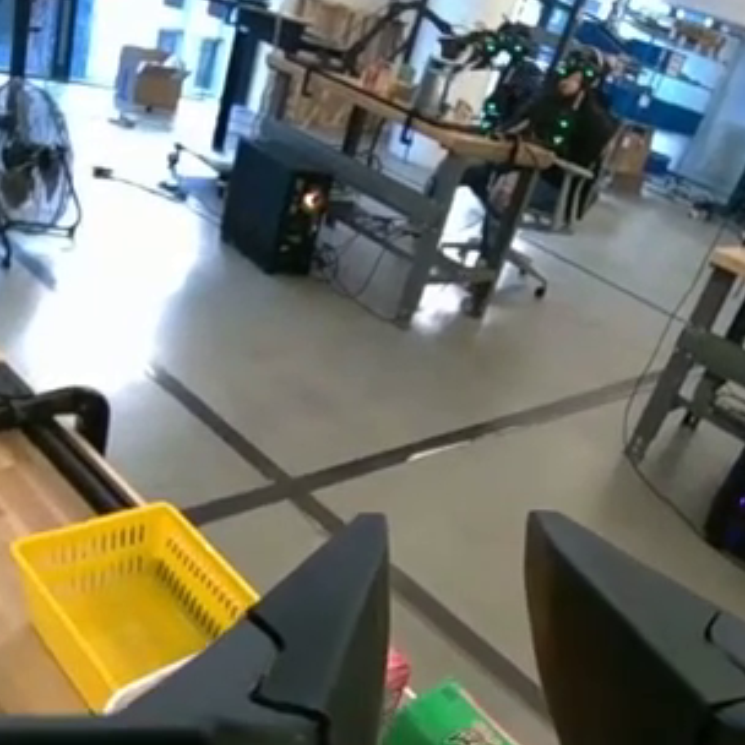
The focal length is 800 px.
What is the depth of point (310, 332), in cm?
322.3
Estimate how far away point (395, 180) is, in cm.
341.7
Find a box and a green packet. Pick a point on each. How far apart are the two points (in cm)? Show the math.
Box: pixel (148, 84), depth ≈ 509.7 cm
Green packet: pixel (447, 741), depth ≈ 36.0 cm
Offset in the image plane ≈ 280.5 cm
Depth offset = 509.7 - 36.0 = 473.7 cm
Distance = sqrt(offset in the image plane^2 + depth offset^2) = sqrt(280.5^2 + 473.7^2) = 550.5 cm
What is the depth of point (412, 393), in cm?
300.7
